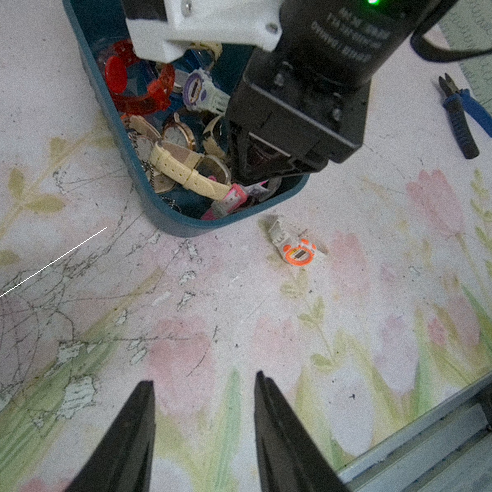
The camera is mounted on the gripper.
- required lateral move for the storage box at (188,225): Left
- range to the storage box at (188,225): 0.196 meters
